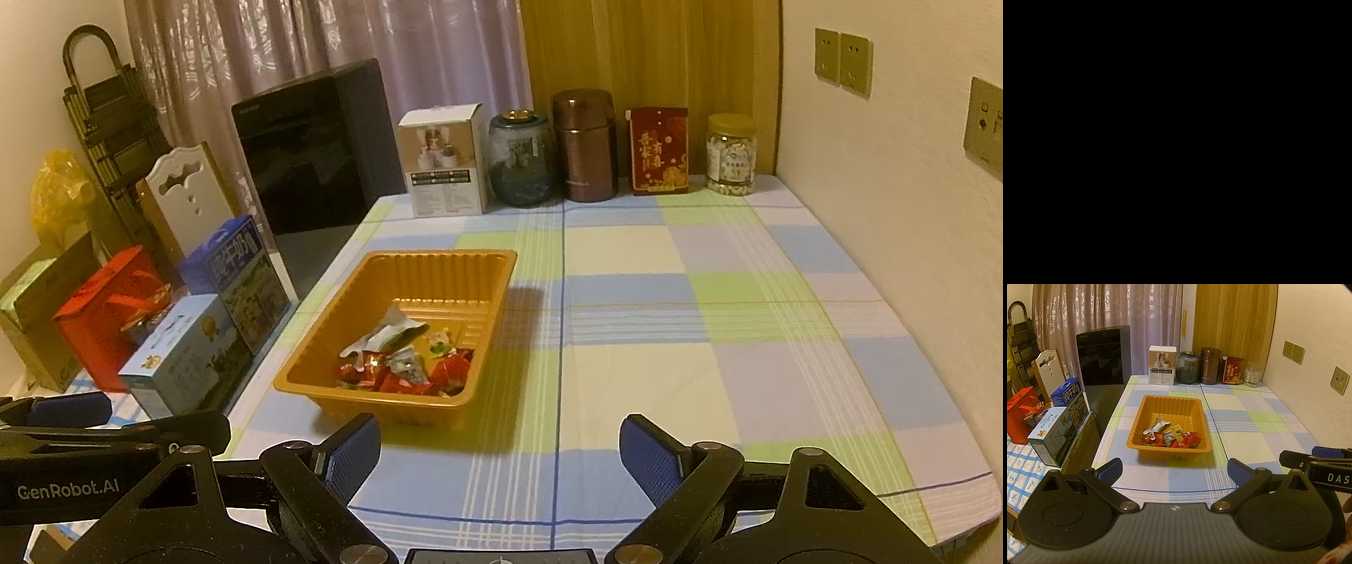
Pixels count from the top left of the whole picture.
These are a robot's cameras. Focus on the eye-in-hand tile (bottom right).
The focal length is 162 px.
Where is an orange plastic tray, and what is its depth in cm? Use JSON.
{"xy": [1171, 404], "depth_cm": 60.3}
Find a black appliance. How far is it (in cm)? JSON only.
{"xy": [1102, 357], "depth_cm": 89.7}
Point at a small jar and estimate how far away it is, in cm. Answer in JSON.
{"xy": [1251, 374], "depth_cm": 84.2}
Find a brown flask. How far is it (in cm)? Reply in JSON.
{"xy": [1210, 366], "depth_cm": 80.9}
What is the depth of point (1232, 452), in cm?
47.9
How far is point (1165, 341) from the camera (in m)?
1.574
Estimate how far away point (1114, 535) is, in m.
0.041
